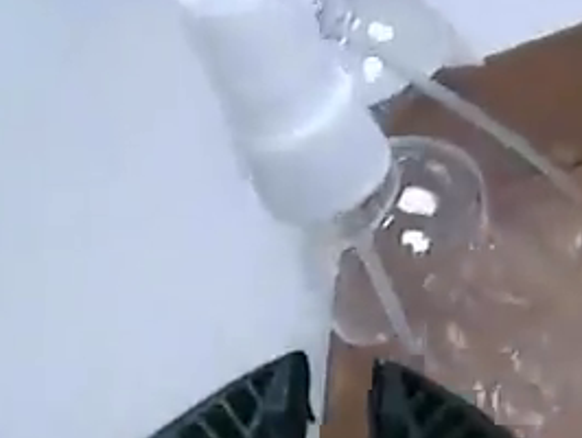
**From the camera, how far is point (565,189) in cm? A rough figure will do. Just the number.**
28

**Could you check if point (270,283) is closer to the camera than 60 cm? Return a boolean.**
True

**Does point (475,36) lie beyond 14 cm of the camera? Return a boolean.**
True

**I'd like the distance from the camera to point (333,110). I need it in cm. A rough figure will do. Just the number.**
17

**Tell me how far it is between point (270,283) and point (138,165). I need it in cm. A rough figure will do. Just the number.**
10

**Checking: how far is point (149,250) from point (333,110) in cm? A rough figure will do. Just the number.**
21

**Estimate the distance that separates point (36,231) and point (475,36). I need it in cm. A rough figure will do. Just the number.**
20

